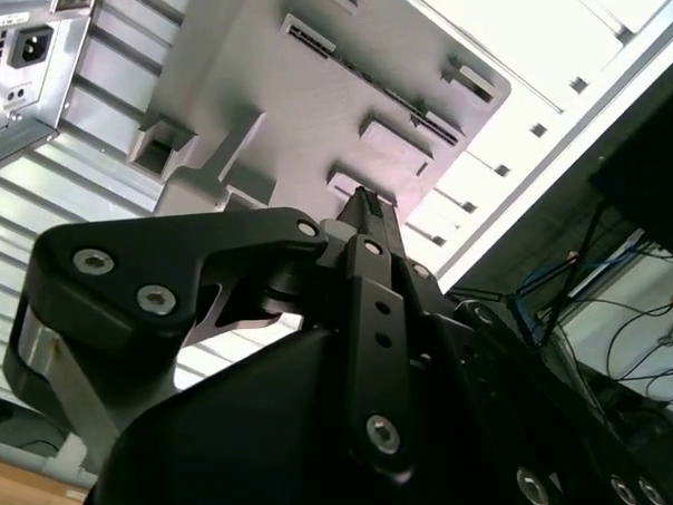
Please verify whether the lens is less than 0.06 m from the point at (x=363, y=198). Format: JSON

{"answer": false}

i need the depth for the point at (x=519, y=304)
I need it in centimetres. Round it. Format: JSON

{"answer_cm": 139}

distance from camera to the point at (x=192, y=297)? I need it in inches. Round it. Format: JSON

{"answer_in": 3}

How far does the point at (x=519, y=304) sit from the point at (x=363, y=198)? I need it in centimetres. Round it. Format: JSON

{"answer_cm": 137}

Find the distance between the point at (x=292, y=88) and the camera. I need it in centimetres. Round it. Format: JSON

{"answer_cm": 32}

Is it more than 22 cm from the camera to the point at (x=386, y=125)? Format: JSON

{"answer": true}

